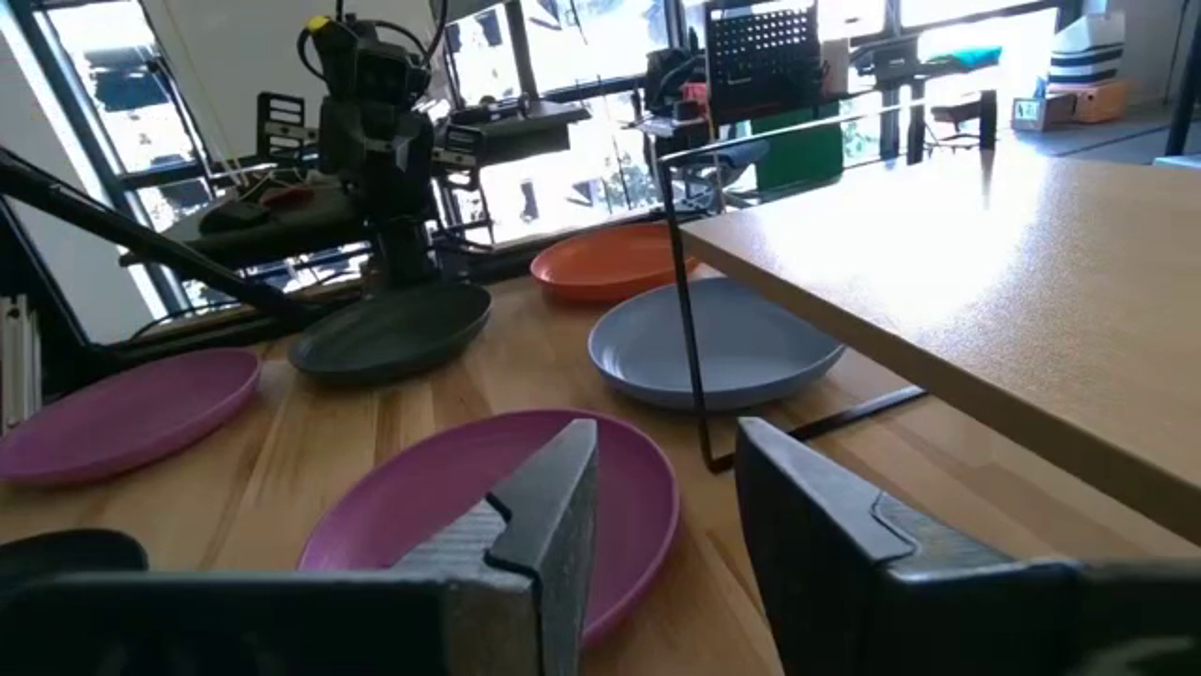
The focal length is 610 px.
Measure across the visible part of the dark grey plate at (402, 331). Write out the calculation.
Physical span ≈ 18.5 cm
Edge pixels: (295, 366), (491, 305)
Span in the image = √((491 - 295)² + (366 - 305)²) = 205 px
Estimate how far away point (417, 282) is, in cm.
70.3
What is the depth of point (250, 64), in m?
2.776
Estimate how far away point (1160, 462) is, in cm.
11.4
